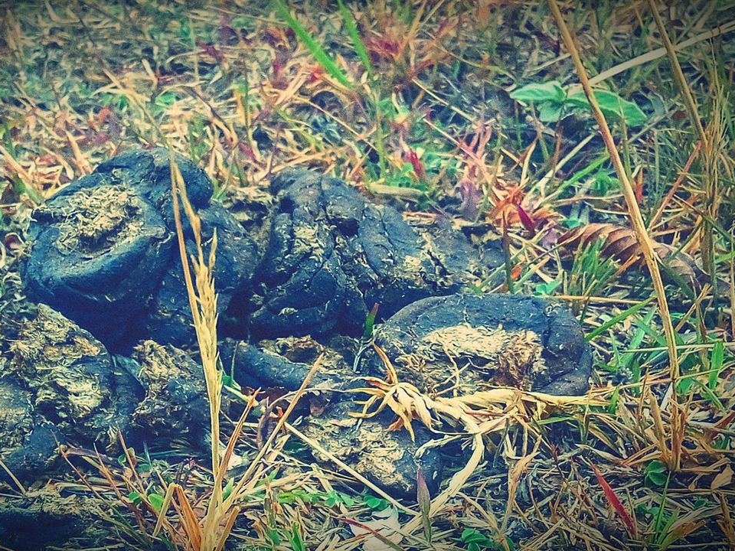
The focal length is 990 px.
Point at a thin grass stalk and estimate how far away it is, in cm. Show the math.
Position in the image: (206, 350)
Opposite edges: (174, 159), (215, 547)
Size in the image = sqrt((215 - 174)^2 + (547 - 159)^2) = 390 px
True size: about 12.8 cm
Depth = focal length * true size / size in the image = 990 * 12.8 / 390 = 32.5 cm
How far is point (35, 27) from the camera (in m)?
0.616
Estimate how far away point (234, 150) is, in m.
0.517
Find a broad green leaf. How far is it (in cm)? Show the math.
Position in the image: (612, 106)
Opposite edges: (570, 94), (647, 118)
Size in the image = sqrt((647 - 570)^2 + (118 - 94)^2) = 81 px
True size: about 4.3 cm
Depth = focal length * true size / size in the image = 990 * 4.3 / 81 = 52.6 cm
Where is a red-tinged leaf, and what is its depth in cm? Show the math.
Position in the image: (615, 501)
Opposite edges: (591, 463), (635, 534)
Size in the image = sqrt((635 - 591)^2 + (534 - 463)^2) = 84 px
True size: about 3.0 cm
Depth = focal length * true size / size in the image = 990 * 3.0 / 84 = 35.4 cm
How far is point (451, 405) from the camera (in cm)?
38.3
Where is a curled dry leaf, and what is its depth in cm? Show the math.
Position in the image: (632, 249)
Opposite edges: (563, 233), (700, 269)
Size in the image = sqrt((700 - 563)^2 + (269 - 233)^2) = 142 px
True size: about 6.5 cm
Depth = focal length * true size / size in the image = 990 * 6.5 / 142 = 45.3 cm
